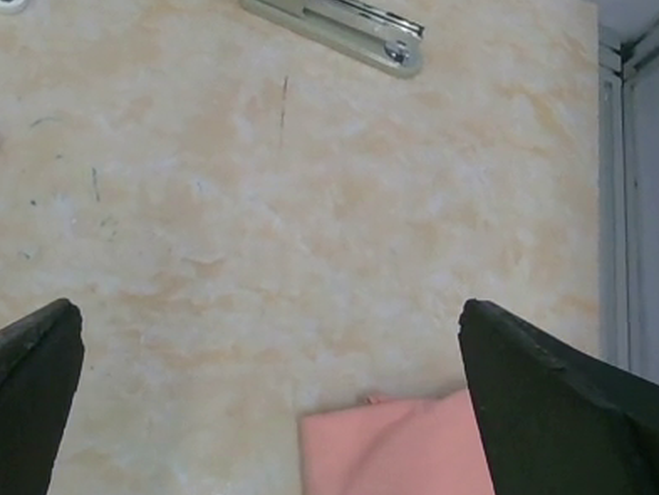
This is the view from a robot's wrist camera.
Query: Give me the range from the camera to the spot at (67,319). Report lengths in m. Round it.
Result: 0.13 m
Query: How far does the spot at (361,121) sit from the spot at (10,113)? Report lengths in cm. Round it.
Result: 25 cm
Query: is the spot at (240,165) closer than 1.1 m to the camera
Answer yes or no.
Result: Yes
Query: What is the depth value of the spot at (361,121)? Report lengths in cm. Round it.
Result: 50 cm
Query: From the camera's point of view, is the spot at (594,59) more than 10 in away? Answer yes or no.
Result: Yes
